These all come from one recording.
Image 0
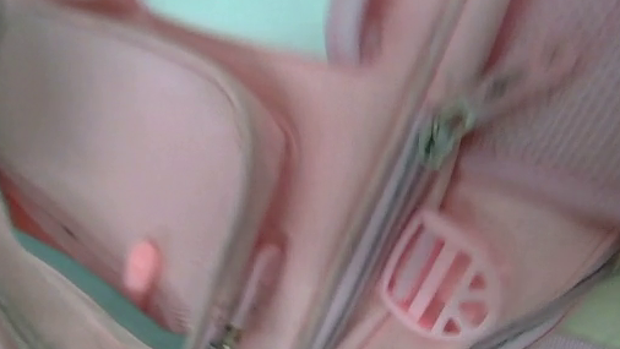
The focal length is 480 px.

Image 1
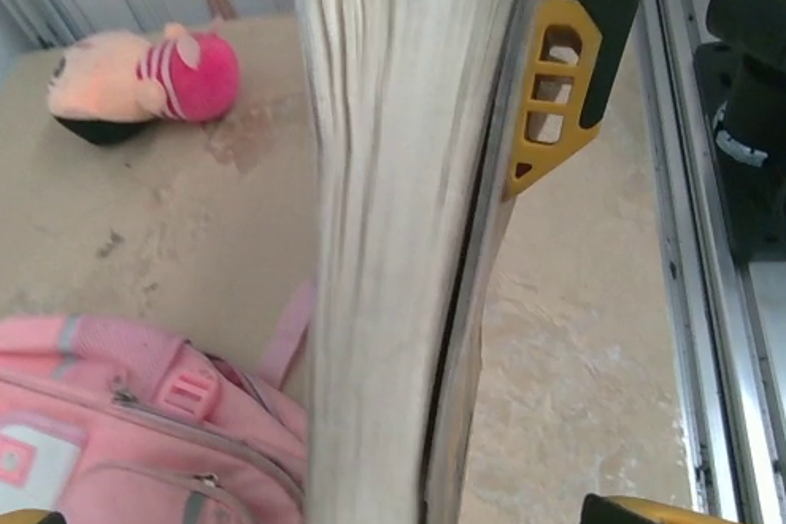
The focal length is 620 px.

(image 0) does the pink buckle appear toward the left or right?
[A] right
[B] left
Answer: A
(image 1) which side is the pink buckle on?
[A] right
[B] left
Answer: B
